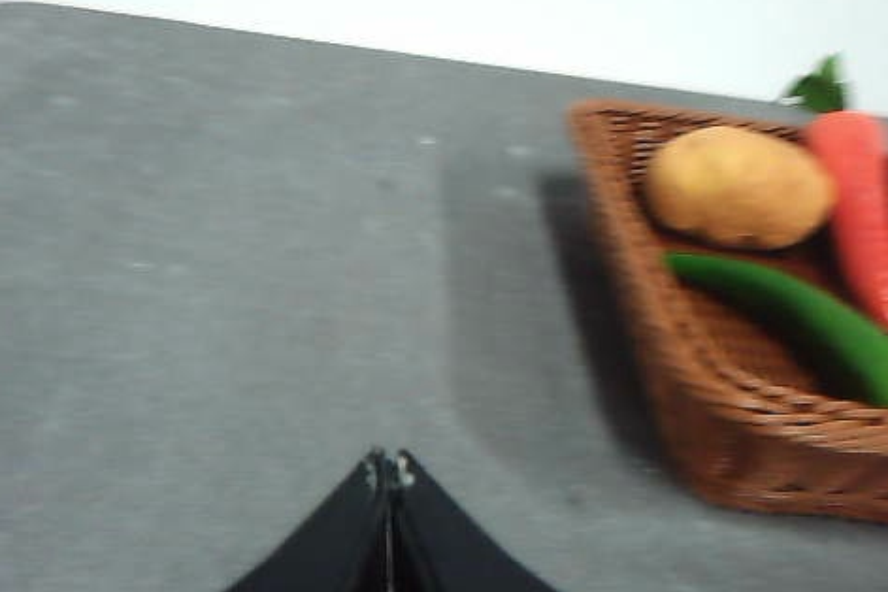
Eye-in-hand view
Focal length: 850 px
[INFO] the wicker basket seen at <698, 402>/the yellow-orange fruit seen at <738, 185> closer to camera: The wicker basket
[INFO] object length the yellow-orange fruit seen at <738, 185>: 95 millimetres
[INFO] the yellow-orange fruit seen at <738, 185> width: 62 millimetres
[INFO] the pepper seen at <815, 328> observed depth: 362 millimetres
